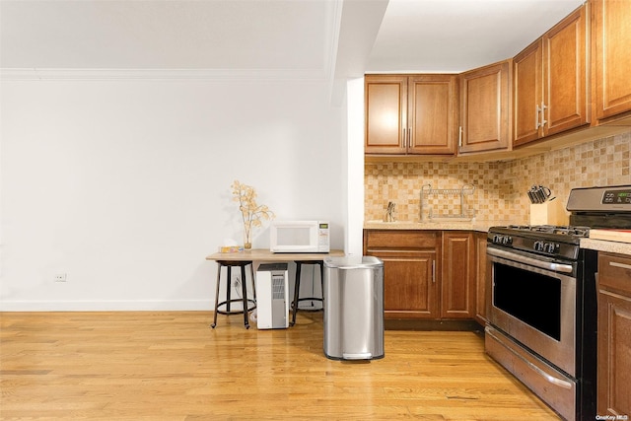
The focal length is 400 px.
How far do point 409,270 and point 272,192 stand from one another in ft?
5.12

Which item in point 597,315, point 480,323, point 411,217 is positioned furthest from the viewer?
point 411,217

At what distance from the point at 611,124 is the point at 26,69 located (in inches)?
188

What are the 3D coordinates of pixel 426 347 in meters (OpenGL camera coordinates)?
(0.79, -0.98, -2.88)

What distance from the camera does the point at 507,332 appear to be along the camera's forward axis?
2.40m

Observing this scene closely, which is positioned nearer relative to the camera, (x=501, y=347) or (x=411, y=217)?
(x=501, y=347)

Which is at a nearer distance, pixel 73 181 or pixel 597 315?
pixel 597 315

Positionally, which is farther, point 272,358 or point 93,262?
point 93,262

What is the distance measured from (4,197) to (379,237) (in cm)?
363

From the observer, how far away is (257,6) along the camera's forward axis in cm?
273

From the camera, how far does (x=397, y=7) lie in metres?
2.61

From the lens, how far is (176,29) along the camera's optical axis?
3.11 meters

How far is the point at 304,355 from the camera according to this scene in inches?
107

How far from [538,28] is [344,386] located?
110 inches

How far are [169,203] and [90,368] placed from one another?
70.4 inches

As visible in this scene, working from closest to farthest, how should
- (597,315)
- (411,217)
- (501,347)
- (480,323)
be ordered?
(597,315) < (501,347) < (480,323) < (411,217)

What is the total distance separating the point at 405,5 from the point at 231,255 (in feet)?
7.43

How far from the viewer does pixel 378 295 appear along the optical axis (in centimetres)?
262

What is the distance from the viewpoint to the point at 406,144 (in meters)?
3.44

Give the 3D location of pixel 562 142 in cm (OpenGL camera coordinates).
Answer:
(172, 47, -282)

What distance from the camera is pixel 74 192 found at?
13.0 ft

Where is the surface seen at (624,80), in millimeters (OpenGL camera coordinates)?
(1528, 643, -2000)

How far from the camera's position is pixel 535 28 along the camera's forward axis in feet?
9.57
